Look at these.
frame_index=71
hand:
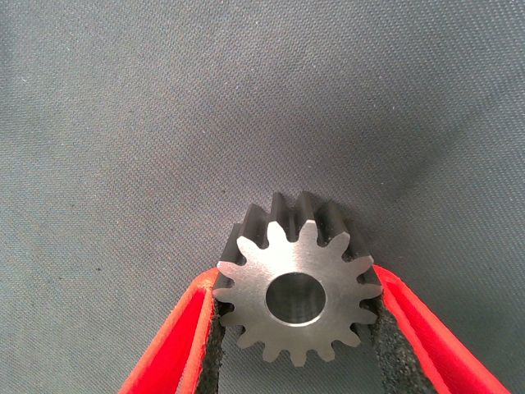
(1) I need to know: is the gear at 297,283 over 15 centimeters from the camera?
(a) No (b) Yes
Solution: a
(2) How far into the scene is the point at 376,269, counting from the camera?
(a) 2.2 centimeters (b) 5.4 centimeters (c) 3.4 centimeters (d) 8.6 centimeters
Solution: d
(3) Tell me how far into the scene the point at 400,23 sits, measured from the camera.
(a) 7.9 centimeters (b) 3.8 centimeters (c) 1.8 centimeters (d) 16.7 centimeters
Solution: a
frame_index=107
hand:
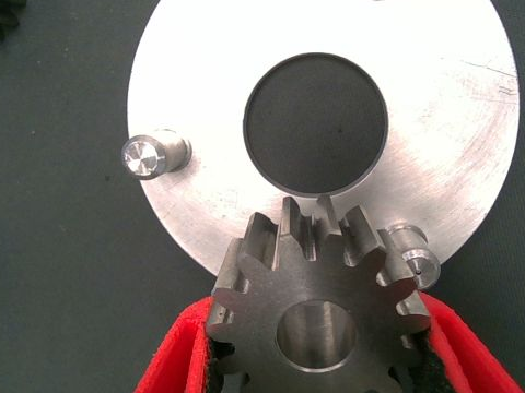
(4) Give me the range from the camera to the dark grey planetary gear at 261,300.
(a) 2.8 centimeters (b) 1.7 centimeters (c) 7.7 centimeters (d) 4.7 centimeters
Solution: c
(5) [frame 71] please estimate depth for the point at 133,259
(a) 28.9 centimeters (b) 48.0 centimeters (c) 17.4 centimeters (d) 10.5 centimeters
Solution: d
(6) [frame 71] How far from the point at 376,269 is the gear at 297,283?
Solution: 2.2 centimeters
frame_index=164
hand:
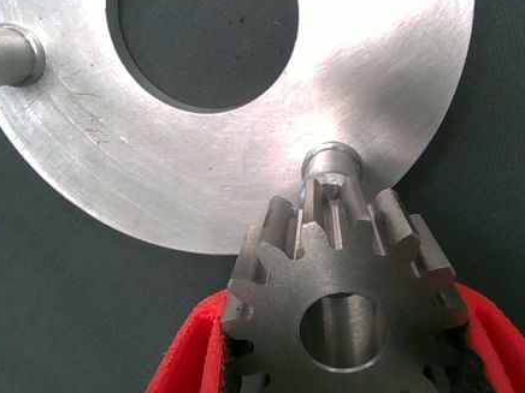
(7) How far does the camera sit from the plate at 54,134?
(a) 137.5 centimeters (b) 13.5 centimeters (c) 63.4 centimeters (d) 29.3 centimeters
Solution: b
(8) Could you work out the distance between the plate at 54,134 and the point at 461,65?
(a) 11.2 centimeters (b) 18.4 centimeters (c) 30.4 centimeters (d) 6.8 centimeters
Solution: a
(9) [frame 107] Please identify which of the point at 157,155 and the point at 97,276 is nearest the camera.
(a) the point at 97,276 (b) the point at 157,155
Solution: b
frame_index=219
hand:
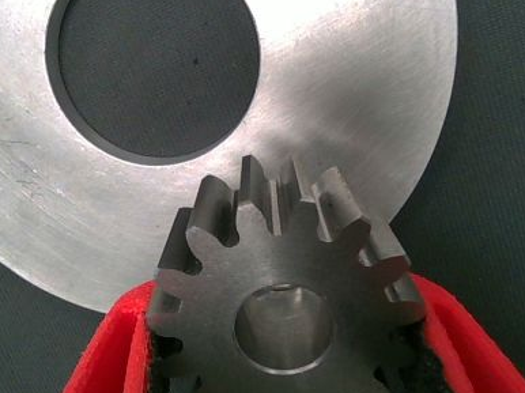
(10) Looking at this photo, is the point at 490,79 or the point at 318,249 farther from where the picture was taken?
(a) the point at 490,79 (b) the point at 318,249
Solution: a
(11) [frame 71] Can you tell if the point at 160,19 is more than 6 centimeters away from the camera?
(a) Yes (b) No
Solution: a
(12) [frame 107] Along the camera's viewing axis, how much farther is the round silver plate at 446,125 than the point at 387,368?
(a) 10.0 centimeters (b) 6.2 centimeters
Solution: b
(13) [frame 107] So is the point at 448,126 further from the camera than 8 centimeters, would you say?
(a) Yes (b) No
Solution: a
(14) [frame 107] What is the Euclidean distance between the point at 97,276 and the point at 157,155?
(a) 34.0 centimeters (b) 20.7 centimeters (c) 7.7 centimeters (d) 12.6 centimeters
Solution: c
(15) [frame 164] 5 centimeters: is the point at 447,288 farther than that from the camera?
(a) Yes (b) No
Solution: a
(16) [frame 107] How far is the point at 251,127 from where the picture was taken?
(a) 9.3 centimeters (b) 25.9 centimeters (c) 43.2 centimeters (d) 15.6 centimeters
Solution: d
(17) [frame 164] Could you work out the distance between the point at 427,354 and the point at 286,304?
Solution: 2.5 centimeters
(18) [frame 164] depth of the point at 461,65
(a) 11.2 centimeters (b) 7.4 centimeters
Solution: a
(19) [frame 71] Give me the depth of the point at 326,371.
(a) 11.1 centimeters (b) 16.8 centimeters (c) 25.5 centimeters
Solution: a
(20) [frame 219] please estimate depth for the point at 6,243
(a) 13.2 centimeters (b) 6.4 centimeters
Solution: a
